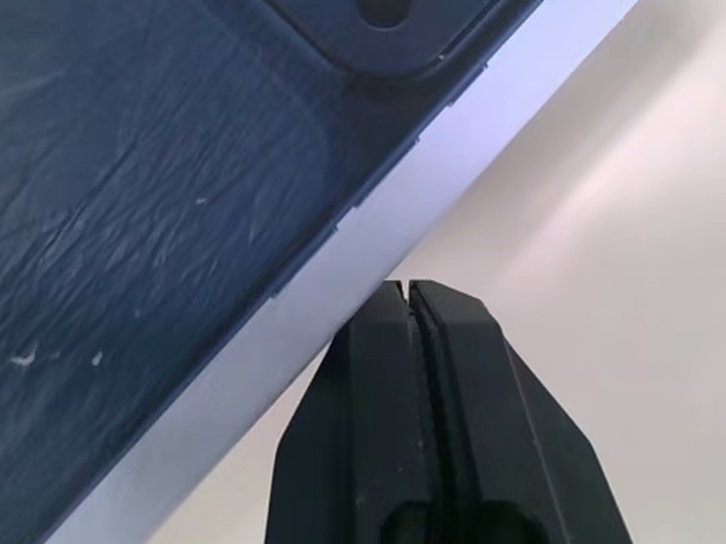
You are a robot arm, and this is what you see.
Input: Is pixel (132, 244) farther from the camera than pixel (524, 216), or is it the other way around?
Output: Pixel (524, 216).
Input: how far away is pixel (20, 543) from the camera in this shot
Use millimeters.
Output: 85 millimeters.
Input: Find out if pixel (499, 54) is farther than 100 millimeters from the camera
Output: No.
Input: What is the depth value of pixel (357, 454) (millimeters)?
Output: 62 millimeters.
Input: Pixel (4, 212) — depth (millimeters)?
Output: 83 millimeters.
